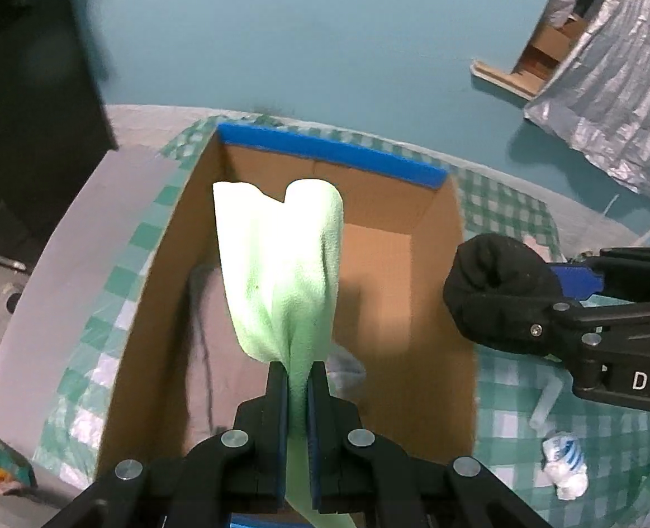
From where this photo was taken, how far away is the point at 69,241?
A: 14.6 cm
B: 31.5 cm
B
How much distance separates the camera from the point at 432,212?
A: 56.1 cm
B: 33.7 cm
B
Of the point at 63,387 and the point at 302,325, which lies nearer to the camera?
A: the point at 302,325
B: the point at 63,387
A
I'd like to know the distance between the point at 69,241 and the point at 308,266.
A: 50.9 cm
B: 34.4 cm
B
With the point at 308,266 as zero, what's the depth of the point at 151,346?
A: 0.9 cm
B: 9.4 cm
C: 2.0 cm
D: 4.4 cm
B
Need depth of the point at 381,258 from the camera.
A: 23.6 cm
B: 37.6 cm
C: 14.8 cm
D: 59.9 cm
B
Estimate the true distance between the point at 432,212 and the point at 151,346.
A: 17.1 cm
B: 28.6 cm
B
